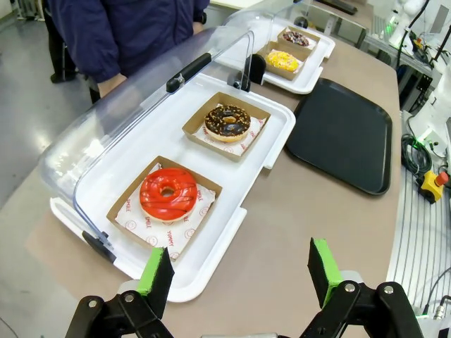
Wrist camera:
<question>Between the black tray at (x=340, y=135) and the donut at (x=168, y=191), which is nearer the lens?</question>
<answer>donut</answer>
